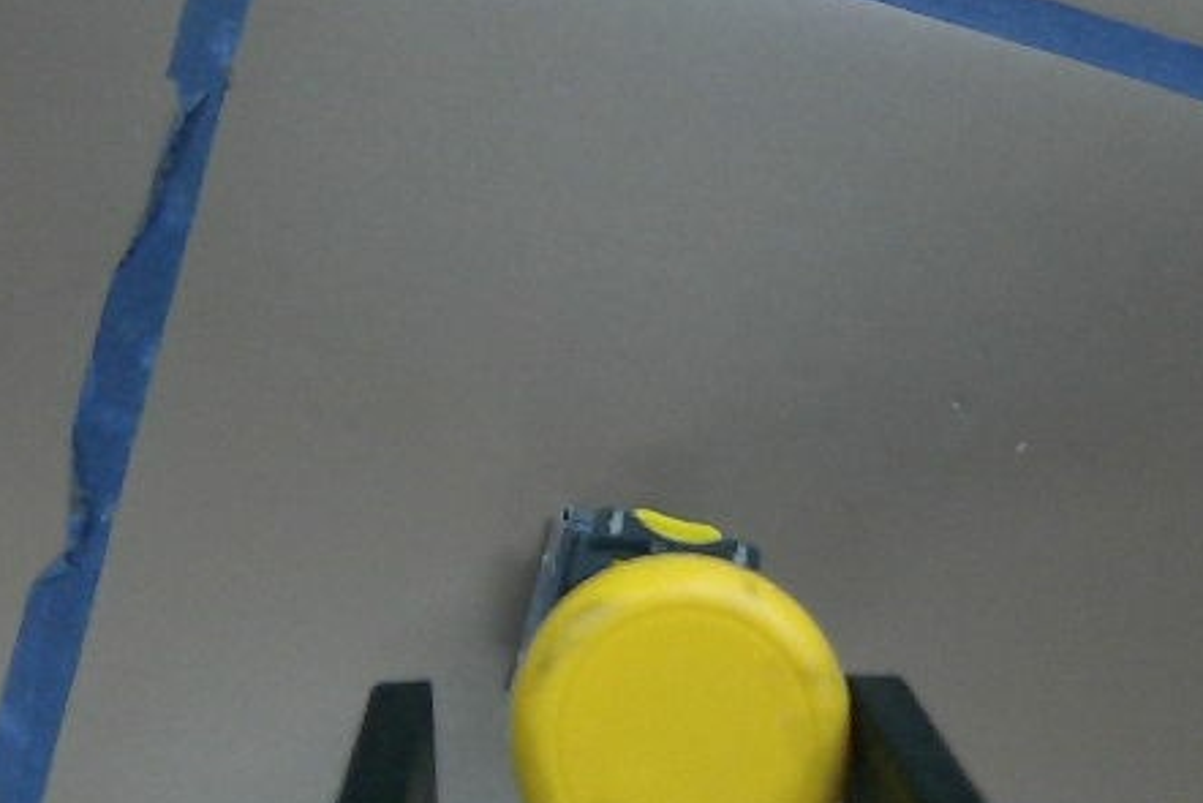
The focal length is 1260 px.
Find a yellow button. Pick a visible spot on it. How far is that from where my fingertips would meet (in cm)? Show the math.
Where the fingertips would meet: pixel (637, 758), depth: about 16.0 cm
Yellow button: pixel (679, 695), depth: about 13.9 cm
Forward = object depth - fingertip depth = 13.9 - 16.0 = -2.1 cm
Right of the fingertips: about 0.3 cm
Down from the fingertips: about -1.5 cm
Distance = sqrt(forward^2 + right^2 + down^2) = sqrt((-2.1)^2 + 0.3^2 + (-1.5)^2) = 2.6 cm
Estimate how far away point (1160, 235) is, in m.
0.24
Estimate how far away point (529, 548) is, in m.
0.21
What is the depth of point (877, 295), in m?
0.23
